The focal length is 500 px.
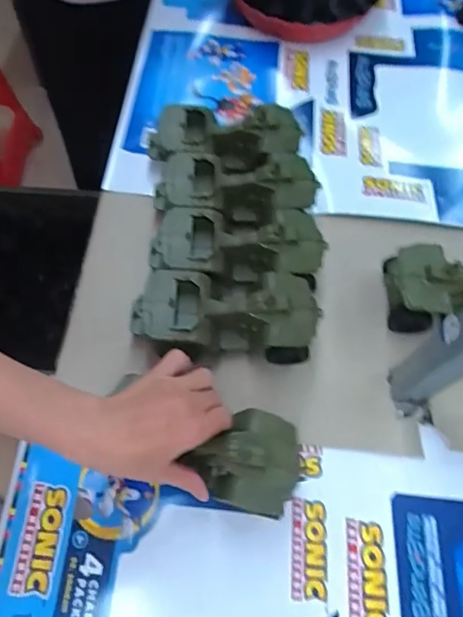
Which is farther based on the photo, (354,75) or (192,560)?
(354,75)

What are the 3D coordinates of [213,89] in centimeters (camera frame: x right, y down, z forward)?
(-2.6, -32.9, 71.5)

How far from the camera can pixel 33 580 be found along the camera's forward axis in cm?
45.1

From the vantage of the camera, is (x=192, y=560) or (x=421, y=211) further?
(x=421, y=211)

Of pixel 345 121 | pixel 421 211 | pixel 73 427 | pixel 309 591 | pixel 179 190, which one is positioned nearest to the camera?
pixel 73 427

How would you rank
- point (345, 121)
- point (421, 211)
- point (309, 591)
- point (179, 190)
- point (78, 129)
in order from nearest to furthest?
point (309, 591) → point (179, 190) → point (421, 211) → point (345, 121) → point (78, 129)

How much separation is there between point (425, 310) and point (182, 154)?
0.318 m

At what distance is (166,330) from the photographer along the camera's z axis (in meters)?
0.481

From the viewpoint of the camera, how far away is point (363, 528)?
48.6 cm

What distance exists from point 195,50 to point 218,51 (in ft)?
0.125

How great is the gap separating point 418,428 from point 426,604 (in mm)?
147

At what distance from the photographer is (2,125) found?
1.456 meters

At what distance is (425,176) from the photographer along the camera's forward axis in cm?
65.6

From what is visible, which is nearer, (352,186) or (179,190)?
(179,190)

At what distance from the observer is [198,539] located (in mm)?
477

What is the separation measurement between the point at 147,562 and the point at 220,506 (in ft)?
0.263

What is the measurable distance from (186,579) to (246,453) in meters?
0.137

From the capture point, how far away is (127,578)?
0.461 m

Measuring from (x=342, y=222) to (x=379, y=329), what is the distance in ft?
0.457

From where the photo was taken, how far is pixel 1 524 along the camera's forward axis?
46.6 centimetres

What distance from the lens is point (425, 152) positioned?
83.7 centimetres

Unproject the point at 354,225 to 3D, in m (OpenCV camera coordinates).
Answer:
(0.151, -0.104, 0.620)

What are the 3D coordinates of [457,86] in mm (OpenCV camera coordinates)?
(351, -347, 767)
